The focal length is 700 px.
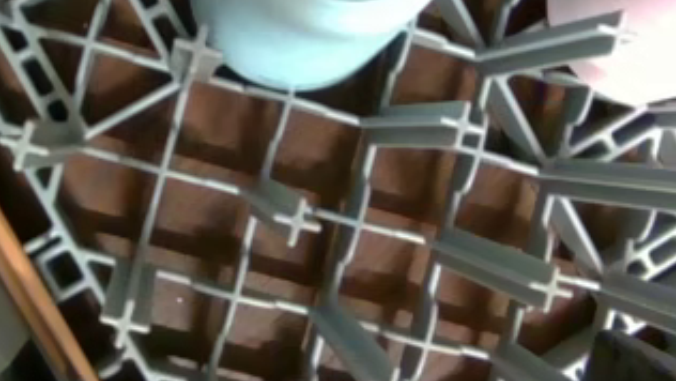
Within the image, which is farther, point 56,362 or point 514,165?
point 514,165

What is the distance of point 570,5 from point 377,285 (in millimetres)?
129

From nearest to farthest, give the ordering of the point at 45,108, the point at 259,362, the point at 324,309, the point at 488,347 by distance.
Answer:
the point at 45,108, the point at 324,309, the point at 259,362, the point at 488,347

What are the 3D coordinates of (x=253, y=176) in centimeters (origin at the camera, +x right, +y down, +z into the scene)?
(-3.4, -0.6, 27.7)

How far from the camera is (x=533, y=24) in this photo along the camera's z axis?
11.35 inches

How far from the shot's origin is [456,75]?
29.1 cm

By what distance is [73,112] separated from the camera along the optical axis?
24.3 centimetres

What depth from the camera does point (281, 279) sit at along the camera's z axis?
283mm

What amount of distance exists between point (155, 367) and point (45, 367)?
40mm

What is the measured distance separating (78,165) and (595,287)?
0.210m

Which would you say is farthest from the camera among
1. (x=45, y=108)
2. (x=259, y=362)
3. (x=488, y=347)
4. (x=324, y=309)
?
(x=488, y=347)

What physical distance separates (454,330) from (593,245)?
0.212ft

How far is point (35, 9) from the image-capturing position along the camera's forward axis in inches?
9.64

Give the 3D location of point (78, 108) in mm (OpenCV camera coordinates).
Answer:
(-96, -30, 244)

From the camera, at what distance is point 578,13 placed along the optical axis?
0.836 feet

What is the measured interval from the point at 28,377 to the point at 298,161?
0.420ft

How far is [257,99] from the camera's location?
10.80 inches

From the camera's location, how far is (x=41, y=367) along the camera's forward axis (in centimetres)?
24.3

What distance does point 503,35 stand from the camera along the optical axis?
0.919 feet

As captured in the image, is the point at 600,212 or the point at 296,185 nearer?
the point at 296,185

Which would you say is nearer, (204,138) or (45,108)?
(45,108)

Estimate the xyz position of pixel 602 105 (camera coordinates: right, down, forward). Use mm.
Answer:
(105, -35, 297)

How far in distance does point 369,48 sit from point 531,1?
4.54 inches
